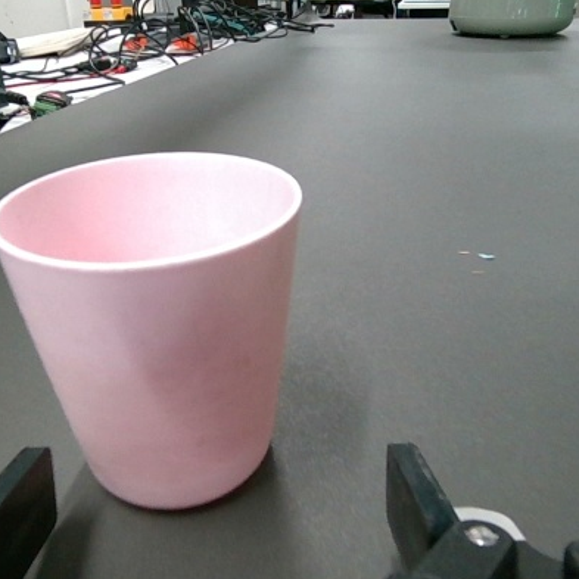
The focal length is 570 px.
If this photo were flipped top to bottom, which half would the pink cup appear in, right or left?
Left.
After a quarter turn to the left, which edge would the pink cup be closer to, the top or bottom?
Bottom.
